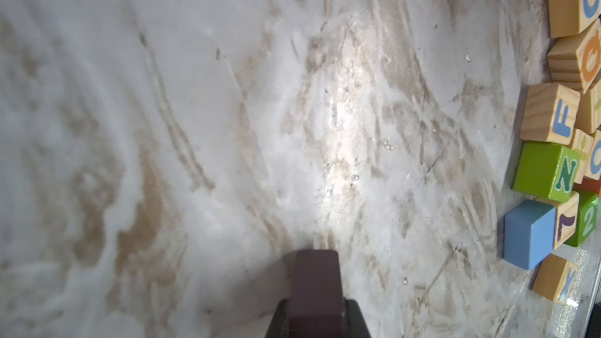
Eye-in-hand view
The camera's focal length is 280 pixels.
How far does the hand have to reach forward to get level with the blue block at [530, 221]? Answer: 64 millimetres ahead.
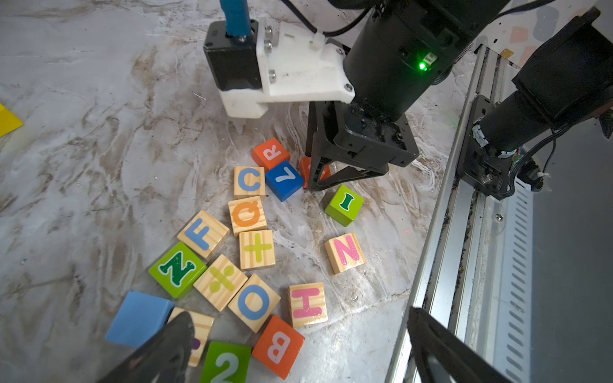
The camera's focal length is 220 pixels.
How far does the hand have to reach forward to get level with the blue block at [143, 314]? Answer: 37 millimetres ahead.
